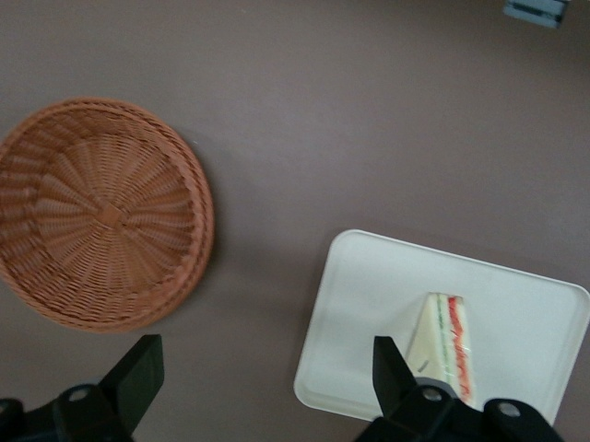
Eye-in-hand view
Counting only the direction the gripper points, the cream tray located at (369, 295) is ahead of the jaw tips by 12.8 in.
For the fingers to point right at the reddish-brown woven basket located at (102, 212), the wrist-cam view says move up.
Depth-wise, along the approach, the reddish-brown woven basket lies in front of the fingers by 12.8 in.
Looking down the gripper's axis, the fingertips are behind the sandwich by 10.5 in.
Horizontally, the reddish-brown woven basket is offset from the gripper to the left.
From the hand camera's perspective, the sandwich is offset from the gripper centerline by 5.8 in down.
For the fingers to line up with the sandwich, the hand should shift 8.0 in to the right.
